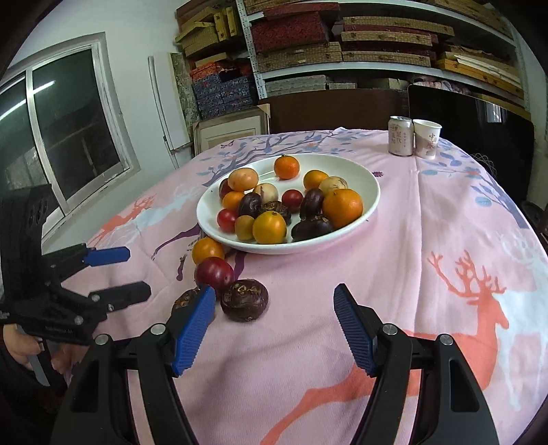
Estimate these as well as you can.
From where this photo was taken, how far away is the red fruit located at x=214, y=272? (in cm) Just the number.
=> 18.5
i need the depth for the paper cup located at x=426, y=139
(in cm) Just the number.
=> 34.3
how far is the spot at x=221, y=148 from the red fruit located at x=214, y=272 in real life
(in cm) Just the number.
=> 65.8
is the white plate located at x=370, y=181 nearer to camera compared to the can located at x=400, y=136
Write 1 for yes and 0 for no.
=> 1
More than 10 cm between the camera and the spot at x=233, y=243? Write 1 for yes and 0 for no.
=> 1
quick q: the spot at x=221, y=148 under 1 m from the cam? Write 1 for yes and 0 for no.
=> 1
